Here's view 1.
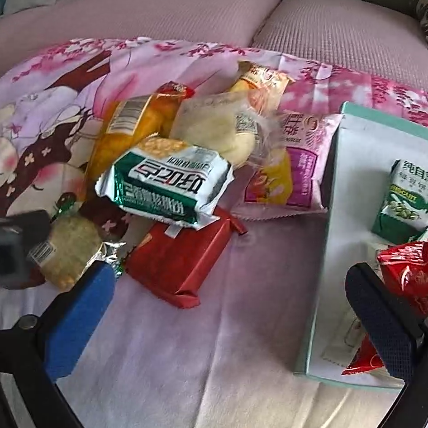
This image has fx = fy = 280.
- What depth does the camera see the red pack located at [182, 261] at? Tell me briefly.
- 153 mm from the camera.
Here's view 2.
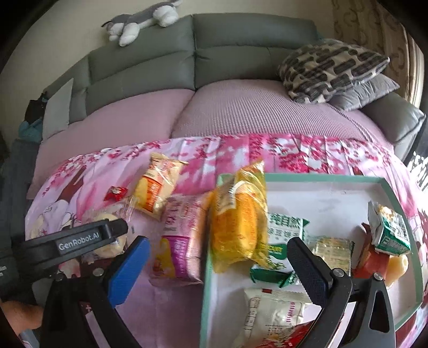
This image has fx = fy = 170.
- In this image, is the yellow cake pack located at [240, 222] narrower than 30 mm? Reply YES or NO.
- NO
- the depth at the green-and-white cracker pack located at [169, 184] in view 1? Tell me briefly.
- 149 mm.
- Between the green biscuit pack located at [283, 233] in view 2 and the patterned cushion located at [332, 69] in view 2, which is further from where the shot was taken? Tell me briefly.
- the patterned cushion
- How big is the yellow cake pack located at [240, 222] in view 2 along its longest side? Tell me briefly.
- Roughly 79 mm.
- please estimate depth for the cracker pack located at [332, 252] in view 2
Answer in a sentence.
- It's about 127 mm away.
